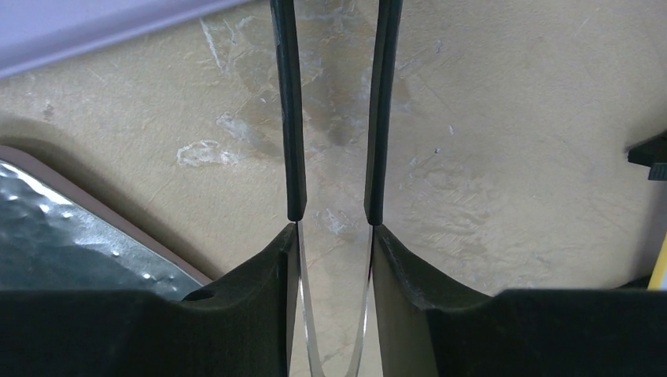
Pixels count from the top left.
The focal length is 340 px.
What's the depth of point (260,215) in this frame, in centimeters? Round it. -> 19 cm
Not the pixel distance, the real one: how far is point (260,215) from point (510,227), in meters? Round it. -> 0.16 m
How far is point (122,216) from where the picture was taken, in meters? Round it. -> 0.17 m
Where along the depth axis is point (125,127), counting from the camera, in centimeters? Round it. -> 15 cm
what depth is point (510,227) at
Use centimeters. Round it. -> 23 cm
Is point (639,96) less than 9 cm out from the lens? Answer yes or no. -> no
